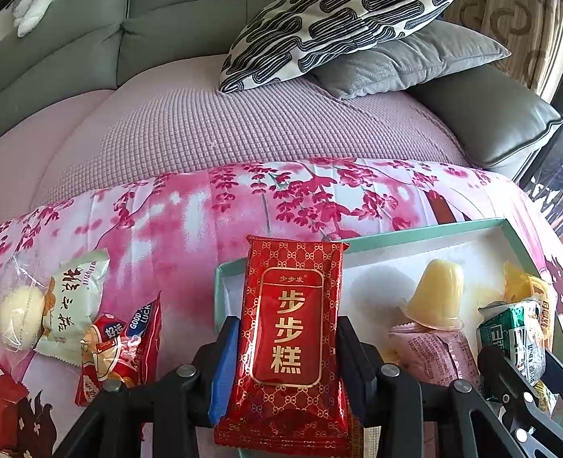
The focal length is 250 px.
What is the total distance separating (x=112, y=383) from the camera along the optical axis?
60mm

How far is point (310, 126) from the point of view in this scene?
294 millimetres

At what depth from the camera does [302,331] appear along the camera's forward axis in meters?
0.10

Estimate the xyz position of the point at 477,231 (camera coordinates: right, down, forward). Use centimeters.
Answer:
(18.9, -0.4, 19.2)

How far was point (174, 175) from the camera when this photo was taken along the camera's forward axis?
231 mm

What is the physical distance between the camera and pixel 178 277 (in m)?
0.16

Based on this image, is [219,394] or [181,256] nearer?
[219,394]

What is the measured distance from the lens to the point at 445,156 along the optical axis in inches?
13.03

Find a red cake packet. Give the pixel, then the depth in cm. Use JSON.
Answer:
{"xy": [292, 338], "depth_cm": 10.2}

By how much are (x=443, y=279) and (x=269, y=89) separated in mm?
338

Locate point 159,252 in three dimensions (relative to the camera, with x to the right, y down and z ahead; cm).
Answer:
(-9.2, 1.6, 17.4)

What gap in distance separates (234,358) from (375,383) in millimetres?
57

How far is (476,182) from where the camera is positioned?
268 mm

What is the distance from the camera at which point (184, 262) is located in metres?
0.17

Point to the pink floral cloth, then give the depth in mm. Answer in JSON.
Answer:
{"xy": [187, 223], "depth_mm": 191}

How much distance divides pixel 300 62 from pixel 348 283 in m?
0.32

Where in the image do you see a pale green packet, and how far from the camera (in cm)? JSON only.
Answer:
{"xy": [72, 301], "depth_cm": 12.9}

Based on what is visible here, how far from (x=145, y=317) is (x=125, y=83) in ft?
2.34

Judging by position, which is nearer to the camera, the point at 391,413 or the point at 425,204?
the point at 391,413

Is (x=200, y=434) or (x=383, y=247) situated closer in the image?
(x=200, y=434)
